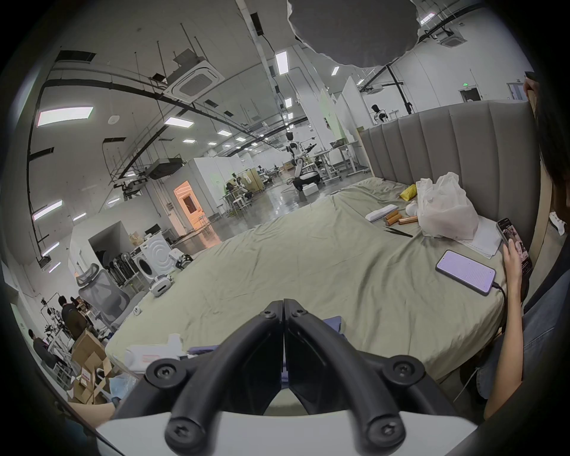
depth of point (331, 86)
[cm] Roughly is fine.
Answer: Around 568 cm.
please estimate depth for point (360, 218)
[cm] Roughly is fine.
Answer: Somewhere near 70 cm.
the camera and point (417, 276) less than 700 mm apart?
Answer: Yes.
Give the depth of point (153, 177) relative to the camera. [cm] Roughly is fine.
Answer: Close to 575 cm.
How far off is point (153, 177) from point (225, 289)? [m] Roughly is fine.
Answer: About 7.94 m apart.
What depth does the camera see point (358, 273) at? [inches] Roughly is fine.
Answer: I'd estimate 17 in.
